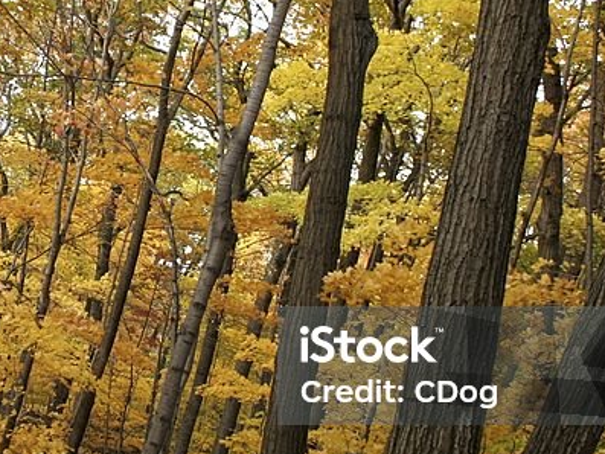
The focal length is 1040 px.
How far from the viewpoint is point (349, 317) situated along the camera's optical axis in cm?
1037

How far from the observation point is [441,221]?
17.4 feet

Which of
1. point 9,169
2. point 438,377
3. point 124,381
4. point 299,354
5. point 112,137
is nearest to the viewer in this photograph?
point 438,377

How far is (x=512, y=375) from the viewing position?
31.5 ft

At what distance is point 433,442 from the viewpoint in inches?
196

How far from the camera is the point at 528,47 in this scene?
5.19 metres

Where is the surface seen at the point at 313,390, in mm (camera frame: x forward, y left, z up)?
(7867, -61, -1208)

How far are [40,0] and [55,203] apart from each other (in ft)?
6.87

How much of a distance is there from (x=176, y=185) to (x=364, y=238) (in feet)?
17.5

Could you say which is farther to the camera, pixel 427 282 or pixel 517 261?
pixel 517 261

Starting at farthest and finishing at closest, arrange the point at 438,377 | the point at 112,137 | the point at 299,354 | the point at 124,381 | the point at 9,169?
the point at 9,169
the point at 124,381
the point at 112,137
the point at 299,354
the point at 438,377

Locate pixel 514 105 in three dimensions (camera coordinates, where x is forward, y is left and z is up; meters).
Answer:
(5.16, -0.98, 0.58)

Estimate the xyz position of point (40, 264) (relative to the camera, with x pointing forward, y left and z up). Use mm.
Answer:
(16138, 4140, -601)

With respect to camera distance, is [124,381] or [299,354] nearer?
[299,354]

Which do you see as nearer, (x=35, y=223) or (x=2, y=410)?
(x=2, y=410)

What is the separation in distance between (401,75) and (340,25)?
4.36 m

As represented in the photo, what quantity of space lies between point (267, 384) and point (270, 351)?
98 centimetres

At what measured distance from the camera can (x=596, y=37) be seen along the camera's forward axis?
888cm

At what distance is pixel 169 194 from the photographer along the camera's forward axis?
1255cm

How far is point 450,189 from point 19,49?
21.2 feet

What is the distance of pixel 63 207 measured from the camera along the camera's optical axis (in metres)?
10.8

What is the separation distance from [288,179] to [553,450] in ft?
42.9

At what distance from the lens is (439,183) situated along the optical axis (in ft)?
55.2
